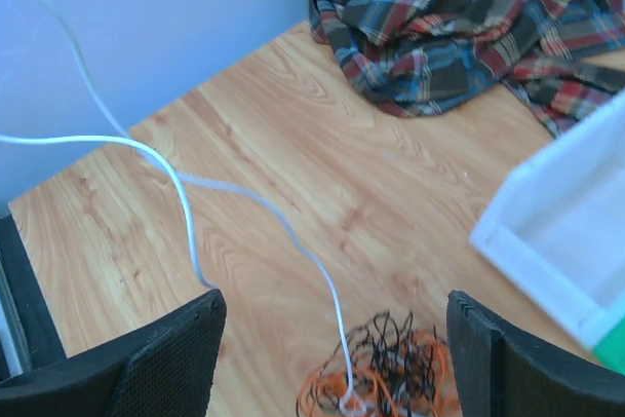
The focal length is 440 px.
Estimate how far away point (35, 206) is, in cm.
51.4
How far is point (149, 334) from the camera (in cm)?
10.2
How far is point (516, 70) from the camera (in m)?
0.478
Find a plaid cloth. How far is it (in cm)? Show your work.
Location: (426, 51)
Edge pixels: (341, 67), (610, 67)
Size in pixels = 610 − 341 = 269 px
Physical size ≈ 29.0 cm
Depth = focal length × physical size / size in pixels = 440 × 29.0 / 269 = 47.4 cm
